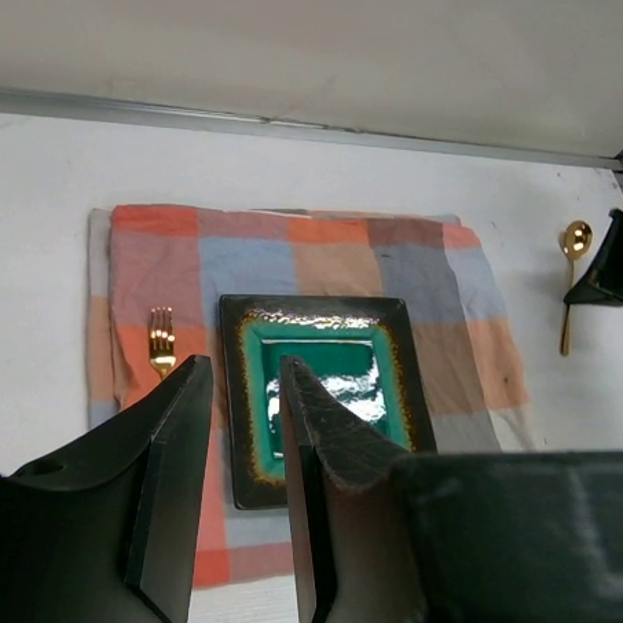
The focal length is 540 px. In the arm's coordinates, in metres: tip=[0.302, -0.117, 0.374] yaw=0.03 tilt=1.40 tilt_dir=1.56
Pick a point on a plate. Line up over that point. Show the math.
Plate: pixel (352, 340)
Spot straight below the gripper: (153, 524)
Offset right in the picture ≈ 0.189 m
Offset up in the picture ≈ 0.185 m
Picture right, in the arm's axes = (cos(yaw), sin(yaw)) = (cos(0.03), sin(0.03)) = (1.000, 0.030)
Picture up, in the arm's axes = (-sin(yaw), cos(yaw)) = (-0.030, 1.000)
Move = offset right * picture right + offset up * picture up = 0.189 * (1.000, 0.030) + 0.185 * (-0.030, 1.000) = (0.183, 0.191) m
Goal = tip + move = (0.302, -0.117) + (0.183, 0.191) = (0.485, 0.074) m
Length of the move = sqrt(0.183^2 + 0.191^2) = 0.265 m
Already lined up (within 0.02 m)? 0.265 >= 0.02, so no
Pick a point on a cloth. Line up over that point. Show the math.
Cloth: pixel (179, 257)
Spot straight below the gripper: (153, 524)
Offset right in the picture ≈ 0.001 m
Offset up in the picture ≈ 0.255 m
Picture right, in the arm's axes = (cos(yaw), sin(yaw)) = (cos(0.03), sin(0.03)) = (1.000, 0.030)
Picture up, in the arm's axes = (-sin(yaw), cos(yaw)) = (-0.030, 1.000)
Move = offset right * picture right + offset up * picture up = 0.001 * (1.000, 0.030) + 0.255 * (-0.030, 1.000) = (-0.007, 0.255) m
Goal = tip + move = (0.302, -0.117) + (-0.007, 0.255) = (0.295, 0.138) m
Length of the move = sqrt((-0.007)^2 + 0.255^2) = 0.255 m
Already lined up (within 0.02 m)? 0.255 >= 0.02, so no
